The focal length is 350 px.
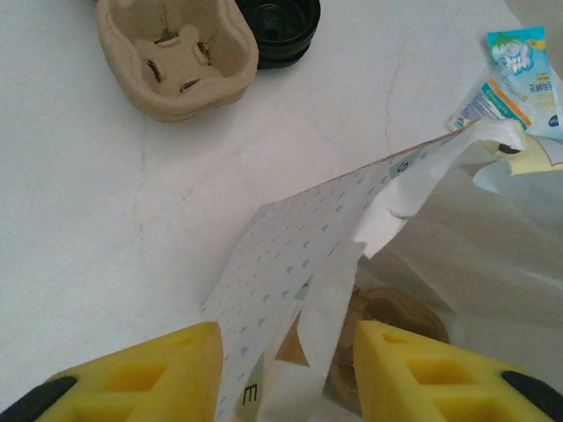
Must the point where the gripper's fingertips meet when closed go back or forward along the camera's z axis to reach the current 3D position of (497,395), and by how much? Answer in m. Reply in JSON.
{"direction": "back", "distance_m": 0.036}

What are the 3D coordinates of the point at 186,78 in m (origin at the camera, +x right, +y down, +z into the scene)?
(-0.081, -0.112, 0.293)

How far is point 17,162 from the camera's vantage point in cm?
27.7

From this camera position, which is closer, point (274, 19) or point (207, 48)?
point (207, 48)

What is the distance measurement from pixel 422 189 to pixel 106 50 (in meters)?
0.248

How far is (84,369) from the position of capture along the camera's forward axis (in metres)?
0.067

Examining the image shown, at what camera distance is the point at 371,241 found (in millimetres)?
83

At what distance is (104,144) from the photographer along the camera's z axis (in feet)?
0.978

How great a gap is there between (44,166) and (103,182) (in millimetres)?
46

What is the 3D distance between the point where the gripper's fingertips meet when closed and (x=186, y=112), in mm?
211

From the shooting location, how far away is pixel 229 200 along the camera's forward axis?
1.059ft

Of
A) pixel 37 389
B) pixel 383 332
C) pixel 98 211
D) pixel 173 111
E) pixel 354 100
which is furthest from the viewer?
pixel 354 100

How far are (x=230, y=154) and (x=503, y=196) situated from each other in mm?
245

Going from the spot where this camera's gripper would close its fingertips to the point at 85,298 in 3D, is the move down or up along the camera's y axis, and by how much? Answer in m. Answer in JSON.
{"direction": "down", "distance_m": 0.036}

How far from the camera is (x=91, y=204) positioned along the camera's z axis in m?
0.289

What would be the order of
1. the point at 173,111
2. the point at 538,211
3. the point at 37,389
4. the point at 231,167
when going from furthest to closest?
1. the point at 231,167
2. the point at 173,111
3. the point at 538,211
4. the point at 37,389

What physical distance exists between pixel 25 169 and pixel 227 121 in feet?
0.569

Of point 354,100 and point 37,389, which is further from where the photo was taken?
point 354,100

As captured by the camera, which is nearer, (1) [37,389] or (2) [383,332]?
(1) [37,389]

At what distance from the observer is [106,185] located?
0.294m

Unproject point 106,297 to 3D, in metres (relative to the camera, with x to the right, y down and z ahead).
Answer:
(-0.144, 0.072, 0.282)

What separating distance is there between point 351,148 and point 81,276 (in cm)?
28.0

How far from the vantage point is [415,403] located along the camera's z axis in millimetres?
55

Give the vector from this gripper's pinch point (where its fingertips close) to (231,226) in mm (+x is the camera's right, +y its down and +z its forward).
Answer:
(-48, -20, 227)

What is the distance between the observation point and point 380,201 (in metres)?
0.086

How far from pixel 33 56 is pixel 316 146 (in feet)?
0.863

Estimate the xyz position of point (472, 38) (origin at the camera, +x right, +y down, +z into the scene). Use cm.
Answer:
(24.8, -22.4, 44.5)
